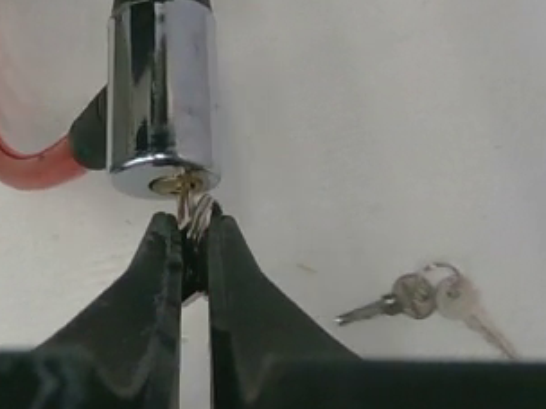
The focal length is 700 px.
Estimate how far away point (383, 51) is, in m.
0.332
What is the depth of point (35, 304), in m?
0.308
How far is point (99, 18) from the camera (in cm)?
33.8
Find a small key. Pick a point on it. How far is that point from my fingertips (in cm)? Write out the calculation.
Where the fingertips would meet: at (198, 231), depth ≈ 14.9 cm
Small key: at (457, 295), depth ≈ 30.5 cm
Forward = object depth - fingertip depth = 30.5 - 14.9 = 15.6 cm
Right of the fingertips ≈ 11.2 cm
Down from the fingertips ≈ 4.7 cm
Straight-line distance = √(forward² + right² + down²) = √(15.6² + 11.2² + 4.7²) = 19.8 cm
